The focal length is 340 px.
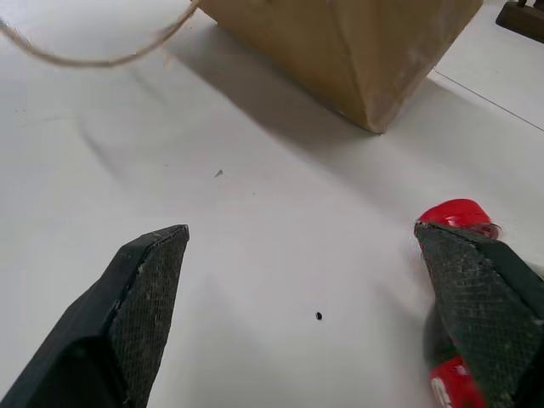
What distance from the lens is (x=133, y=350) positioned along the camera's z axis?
65mm

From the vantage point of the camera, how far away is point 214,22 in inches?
12.05

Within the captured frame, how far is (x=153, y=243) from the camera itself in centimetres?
8.0

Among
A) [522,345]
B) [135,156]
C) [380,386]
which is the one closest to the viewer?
[522,345]

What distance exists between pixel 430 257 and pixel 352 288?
5.7 centimetres

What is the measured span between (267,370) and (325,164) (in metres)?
0.126

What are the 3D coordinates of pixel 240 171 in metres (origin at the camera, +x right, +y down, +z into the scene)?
(-0.015, -0.019, 0.192)

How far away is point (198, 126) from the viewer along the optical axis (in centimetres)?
21.5

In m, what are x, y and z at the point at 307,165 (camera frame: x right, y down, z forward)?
(0.024, -0.023, 0.201)

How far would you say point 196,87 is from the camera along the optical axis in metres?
0.243

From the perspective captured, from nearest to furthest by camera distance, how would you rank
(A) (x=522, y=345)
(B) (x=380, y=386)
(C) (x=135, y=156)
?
(A) (x=522, y=345) < (B) (x=380, y=386) < (C) (x=135, y=156)

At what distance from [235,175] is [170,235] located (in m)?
0.103

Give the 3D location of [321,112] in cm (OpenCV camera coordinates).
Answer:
(3.8, -6.4, 23.6)

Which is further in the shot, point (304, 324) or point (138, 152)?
point (138, 152)

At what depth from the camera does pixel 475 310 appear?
0.074 meters

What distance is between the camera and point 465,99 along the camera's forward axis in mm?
268

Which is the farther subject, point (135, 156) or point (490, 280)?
point (135, 156)

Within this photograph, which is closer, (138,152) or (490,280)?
(490,280)

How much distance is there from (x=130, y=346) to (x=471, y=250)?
7.6 cm

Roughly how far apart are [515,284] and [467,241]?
1.5 cm

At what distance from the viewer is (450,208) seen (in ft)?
0.500

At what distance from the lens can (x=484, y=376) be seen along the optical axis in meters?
0.070
